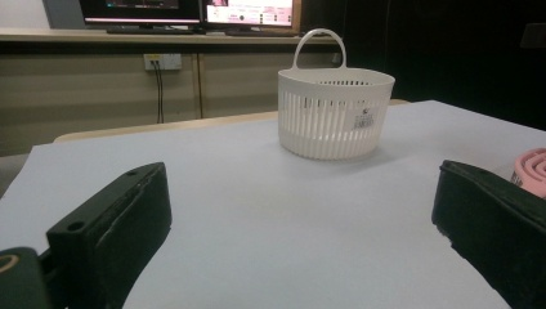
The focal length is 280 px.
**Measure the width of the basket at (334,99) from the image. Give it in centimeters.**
14.2 centimeters

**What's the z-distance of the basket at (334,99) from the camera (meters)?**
0.324 meters

